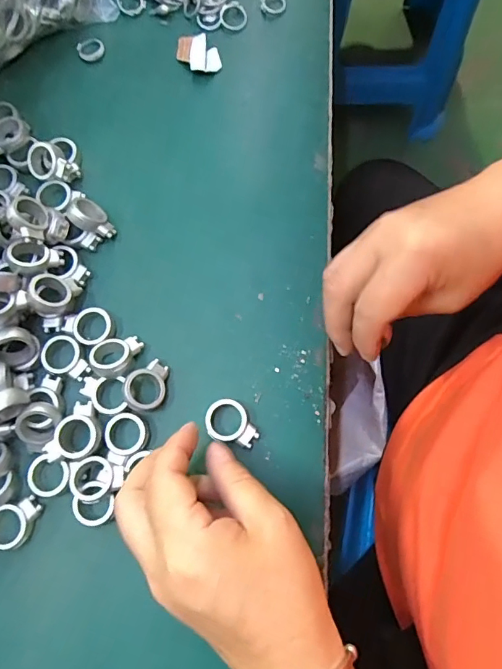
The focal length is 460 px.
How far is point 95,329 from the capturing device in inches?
12.37

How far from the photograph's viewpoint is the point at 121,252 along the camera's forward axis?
1.078 feet

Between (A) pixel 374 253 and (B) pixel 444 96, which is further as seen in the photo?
(B) pixel 444 96

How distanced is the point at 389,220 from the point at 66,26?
0.317 metres

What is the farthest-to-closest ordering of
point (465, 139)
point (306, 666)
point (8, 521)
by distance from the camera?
point (465, 139), point (8, 521), point (306, 666)

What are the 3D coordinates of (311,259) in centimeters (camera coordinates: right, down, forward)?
(4.2, -5.2, 32.0)

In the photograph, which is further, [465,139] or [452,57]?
[465,139]

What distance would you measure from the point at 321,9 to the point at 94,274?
0.926ft

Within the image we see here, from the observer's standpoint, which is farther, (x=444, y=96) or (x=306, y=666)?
(x=444, y=96)

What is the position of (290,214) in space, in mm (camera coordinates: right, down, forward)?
(29, -86, 332)

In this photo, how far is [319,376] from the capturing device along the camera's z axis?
299 millimetres

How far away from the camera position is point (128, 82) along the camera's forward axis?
0.363 meters

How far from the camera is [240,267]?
322 mm

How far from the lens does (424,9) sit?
1242 millimetres

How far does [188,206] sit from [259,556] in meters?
0.240

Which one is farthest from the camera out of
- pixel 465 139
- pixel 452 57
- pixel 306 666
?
pixel 465 139

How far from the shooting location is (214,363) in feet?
0.996

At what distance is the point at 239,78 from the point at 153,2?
0.101m

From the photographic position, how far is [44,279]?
29.8cm

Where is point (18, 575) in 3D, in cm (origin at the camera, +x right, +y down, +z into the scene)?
(-14.0, 14.5, 27.6)

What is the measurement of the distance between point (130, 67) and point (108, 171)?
0.095m

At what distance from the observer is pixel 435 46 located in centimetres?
91.0

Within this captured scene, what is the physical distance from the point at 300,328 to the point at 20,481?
202mm
